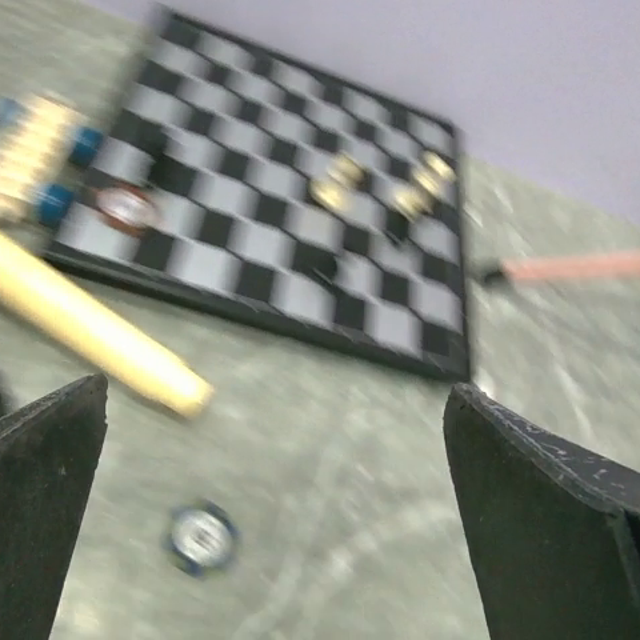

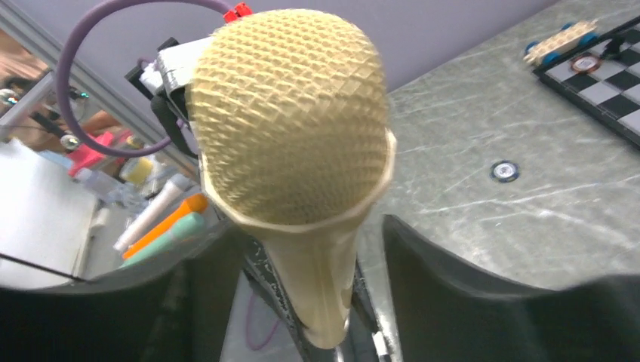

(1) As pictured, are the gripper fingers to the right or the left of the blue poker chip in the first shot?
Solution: right
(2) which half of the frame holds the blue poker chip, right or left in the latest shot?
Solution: right
